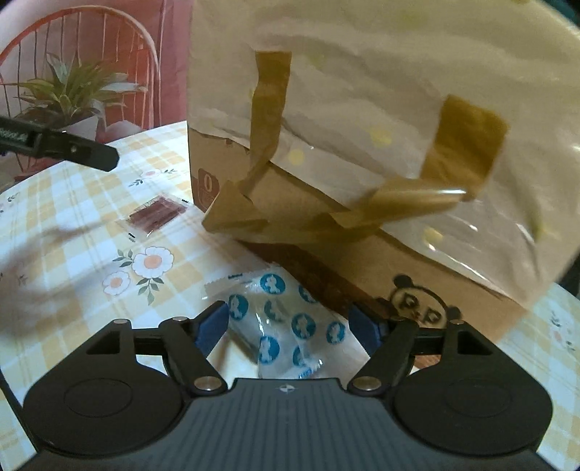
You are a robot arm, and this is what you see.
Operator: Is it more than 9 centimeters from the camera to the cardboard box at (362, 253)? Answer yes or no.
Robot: Yes.
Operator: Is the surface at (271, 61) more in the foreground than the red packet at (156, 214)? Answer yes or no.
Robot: Yes.
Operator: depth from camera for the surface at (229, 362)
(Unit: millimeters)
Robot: 157 millimeters.
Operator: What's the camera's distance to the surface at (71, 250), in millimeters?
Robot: 209 millimeters.
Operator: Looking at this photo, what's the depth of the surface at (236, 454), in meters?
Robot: 0.035 meters.
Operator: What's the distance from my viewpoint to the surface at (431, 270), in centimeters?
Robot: 12.4 centimeters.
